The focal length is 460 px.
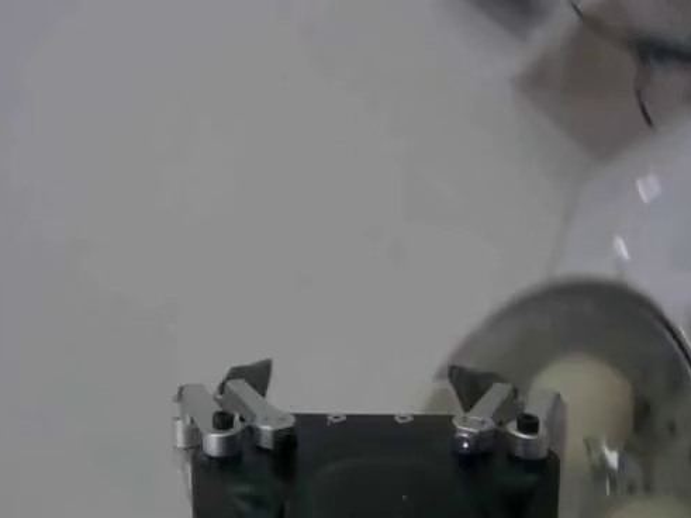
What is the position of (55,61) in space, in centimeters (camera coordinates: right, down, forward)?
(-37.8, -25.7, 59.1)

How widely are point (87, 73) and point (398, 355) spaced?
559 millimetres

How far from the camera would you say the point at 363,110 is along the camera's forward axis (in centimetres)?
72.8

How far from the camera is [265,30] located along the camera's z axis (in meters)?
0.714

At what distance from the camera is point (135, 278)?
0.544 m

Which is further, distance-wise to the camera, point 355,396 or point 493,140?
point 493,140

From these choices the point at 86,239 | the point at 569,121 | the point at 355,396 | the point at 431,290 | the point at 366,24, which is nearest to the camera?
the point at 86,239

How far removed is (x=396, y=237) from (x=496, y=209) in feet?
0.664

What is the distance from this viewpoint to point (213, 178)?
24.08 inches

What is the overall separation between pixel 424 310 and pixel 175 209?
36.8cm

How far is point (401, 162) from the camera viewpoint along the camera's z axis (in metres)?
0.726

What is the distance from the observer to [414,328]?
25.90 inches

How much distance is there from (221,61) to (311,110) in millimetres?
147

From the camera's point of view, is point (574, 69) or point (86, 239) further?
point (574, 69)

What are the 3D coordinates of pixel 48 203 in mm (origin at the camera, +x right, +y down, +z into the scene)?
(-351, -66, 536)

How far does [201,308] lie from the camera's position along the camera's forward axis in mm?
560

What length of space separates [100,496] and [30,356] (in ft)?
0.541

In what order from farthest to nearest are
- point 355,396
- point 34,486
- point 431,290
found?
point 431,290 → point 355,396 → point 34,486

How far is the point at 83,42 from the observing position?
611 mm

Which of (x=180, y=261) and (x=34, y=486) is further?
(x=180, y=261)

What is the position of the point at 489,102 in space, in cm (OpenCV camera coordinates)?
(25.7, -28.1, 83.5)

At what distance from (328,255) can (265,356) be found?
161 millimetres

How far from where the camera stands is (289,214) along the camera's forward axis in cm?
63.4
